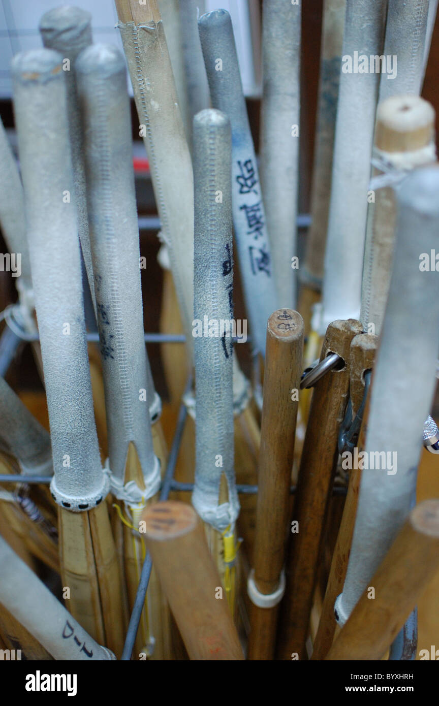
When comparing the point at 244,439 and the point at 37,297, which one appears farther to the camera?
the point at 244,439

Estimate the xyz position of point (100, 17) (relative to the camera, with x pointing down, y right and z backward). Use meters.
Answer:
(-0.53, -0.19, -1.00)

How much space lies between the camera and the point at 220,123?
457 mm

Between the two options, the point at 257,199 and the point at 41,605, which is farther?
the point at 257,199

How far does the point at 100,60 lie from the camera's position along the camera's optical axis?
411mm

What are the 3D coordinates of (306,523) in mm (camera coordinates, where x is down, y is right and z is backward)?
(161, 82, -604)

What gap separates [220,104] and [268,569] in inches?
17.6

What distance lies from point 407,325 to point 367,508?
5.5 inches

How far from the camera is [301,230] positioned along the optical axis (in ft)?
3.10

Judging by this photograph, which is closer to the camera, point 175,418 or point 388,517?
point 388,517

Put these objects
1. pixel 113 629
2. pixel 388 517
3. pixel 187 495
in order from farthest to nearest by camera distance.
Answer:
pixel 187 495 > pixel 113 629 > pixel 388 517

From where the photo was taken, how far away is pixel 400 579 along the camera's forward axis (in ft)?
1.35

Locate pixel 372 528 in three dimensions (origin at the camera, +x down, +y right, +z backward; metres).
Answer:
(0.12, 0.11, -0.44)

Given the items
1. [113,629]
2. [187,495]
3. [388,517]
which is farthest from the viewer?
[187,495]

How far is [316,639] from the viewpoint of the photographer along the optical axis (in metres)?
0.60

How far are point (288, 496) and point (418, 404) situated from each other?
217 mm

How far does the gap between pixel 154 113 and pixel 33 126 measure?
180mm

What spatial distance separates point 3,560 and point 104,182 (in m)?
0.27

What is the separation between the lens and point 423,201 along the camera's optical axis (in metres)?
0.33

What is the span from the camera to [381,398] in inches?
15.4

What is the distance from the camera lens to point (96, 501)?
579mm

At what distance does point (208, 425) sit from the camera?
585 millimetres

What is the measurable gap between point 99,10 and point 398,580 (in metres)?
0.95
